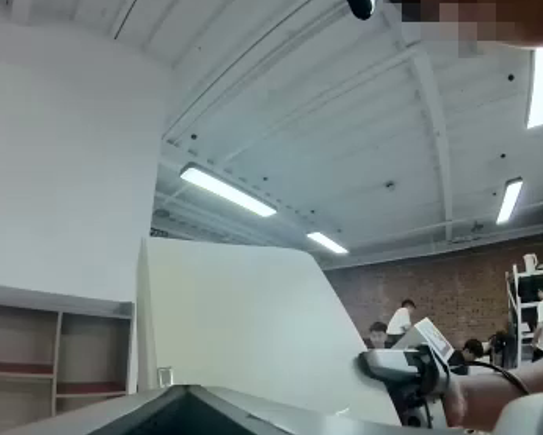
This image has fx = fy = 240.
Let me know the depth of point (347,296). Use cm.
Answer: 552.3 cm
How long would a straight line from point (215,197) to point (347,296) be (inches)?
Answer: 156.9 in
